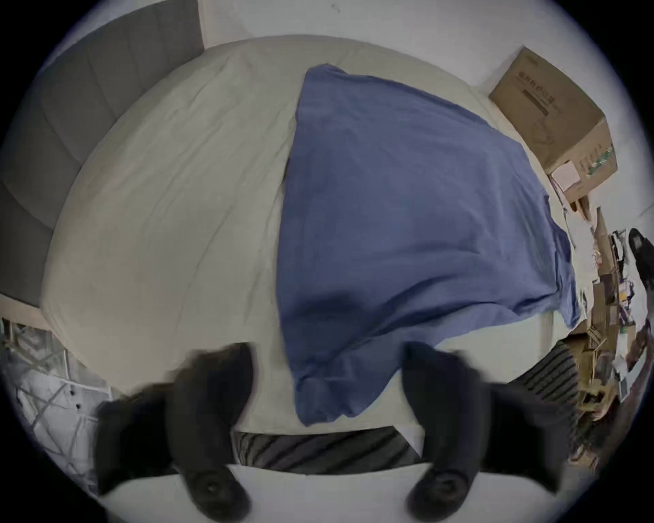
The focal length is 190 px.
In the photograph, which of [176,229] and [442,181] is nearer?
[176,229]

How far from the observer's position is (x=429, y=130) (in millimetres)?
222

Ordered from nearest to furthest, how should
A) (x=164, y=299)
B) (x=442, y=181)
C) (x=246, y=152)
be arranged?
(x=164, y=299), (x=246, y=152), (x=442, y=181)

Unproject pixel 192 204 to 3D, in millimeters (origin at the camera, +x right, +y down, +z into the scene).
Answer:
(-124, -54, 146)

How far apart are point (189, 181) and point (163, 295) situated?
113mm

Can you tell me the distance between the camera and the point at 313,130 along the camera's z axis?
18.5 centimetres

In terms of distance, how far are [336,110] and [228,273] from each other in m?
0.236

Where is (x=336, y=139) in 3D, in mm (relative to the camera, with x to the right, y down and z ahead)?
(10, -136, 186)

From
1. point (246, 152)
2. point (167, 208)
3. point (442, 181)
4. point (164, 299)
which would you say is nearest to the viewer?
point (164, 299)

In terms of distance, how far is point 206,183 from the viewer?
6.06 inches

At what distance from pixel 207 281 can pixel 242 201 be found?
7.3 cm

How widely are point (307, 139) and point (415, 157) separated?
12.8 centimetres

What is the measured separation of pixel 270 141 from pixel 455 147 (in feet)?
0.876

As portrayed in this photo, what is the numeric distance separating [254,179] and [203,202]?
0.172ft

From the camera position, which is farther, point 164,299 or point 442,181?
point 442,181

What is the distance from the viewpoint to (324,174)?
17.5 cm

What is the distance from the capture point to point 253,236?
0.482ft

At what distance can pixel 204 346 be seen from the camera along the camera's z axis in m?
0.121

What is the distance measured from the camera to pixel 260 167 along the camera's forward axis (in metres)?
0.164

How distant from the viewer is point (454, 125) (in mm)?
250

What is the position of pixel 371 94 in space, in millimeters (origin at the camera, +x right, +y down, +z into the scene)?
(72, -275, 234)

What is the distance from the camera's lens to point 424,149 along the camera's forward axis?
20.4cm

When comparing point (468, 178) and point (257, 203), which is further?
point (468, 178)
